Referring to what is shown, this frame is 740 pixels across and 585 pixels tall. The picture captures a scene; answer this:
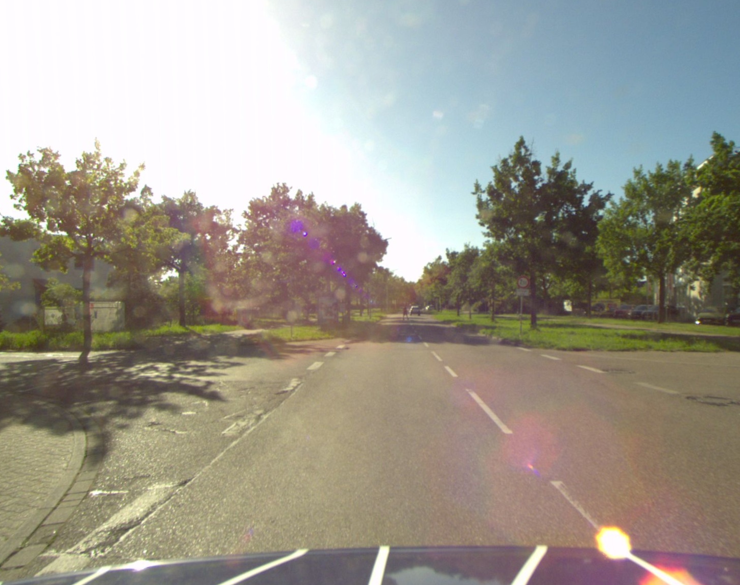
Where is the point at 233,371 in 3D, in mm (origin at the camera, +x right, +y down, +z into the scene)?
(-3544, 2070, 12154)

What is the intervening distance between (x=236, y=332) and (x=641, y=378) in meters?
21.8

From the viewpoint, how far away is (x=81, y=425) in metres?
7.09

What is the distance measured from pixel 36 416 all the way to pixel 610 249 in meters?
34.9

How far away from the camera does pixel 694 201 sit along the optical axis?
108ft

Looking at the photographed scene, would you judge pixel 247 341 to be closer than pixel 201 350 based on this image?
No

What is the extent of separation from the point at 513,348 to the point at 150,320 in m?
22.5

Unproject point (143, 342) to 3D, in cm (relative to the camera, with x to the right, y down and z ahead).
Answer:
(-928, 208, 1933)

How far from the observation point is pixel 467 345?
19.5 metres

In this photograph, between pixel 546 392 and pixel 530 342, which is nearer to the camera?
pixel 546 392

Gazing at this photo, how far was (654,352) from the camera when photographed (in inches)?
626

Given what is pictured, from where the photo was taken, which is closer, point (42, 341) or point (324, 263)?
point (42, 341)

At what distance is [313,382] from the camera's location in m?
10.4

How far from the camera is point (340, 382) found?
10.2 metres

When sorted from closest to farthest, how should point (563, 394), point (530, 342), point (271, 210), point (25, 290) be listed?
point (563, 394) → point (530, 342) → point (25, 290) → point (271, 210)

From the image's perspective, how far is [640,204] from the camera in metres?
31.9

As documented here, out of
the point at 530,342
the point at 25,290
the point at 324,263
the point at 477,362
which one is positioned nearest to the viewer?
the point at 477,362

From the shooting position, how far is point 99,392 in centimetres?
963

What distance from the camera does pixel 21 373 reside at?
1260cm

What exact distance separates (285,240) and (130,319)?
1166 centimetres

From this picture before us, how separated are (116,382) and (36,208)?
38.1ft

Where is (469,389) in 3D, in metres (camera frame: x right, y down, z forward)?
(1.99, 1.94, 9.07)

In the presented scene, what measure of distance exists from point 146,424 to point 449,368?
7.54 m
